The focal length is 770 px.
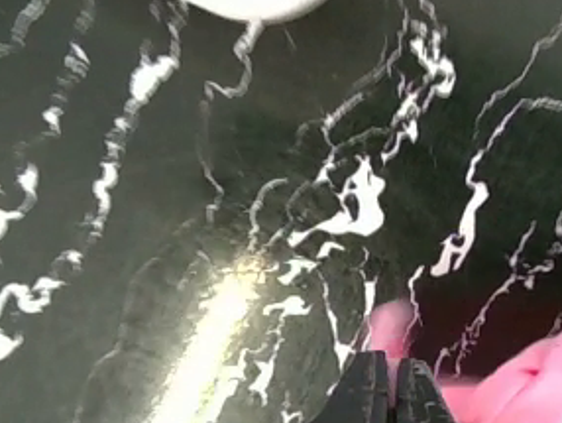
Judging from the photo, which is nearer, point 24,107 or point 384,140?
point 384,140

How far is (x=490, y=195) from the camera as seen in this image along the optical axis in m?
0.38

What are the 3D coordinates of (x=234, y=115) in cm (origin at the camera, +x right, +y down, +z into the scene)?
(-2.2, -4.8, 40.3)

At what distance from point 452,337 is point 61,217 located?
20.7 cm

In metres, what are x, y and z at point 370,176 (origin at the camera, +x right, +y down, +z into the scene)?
(0.046, -0.018, 0.391)

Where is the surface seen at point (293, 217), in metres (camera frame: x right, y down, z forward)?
(0.007, 0.003, 0.394)

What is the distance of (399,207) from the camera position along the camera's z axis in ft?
1.27

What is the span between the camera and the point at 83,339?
1.327 ft

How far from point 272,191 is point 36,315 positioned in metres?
0.14

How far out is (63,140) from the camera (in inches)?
16.31

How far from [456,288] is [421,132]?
0.266 feet

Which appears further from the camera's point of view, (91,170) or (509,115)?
(91,170)

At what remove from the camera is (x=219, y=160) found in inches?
15.83

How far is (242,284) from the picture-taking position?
1.297 feet

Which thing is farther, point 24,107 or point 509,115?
point 24,107

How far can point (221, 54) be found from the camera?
0.41m

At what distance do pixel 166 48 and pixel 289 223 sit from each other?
109 millimetres

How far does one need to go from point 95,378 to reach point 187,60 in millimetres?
168

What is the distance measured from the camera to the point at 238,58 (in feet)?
1.33

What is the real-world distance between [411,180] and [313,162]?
5.1 centimetres

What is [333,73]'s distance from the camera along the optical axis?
1.305ft
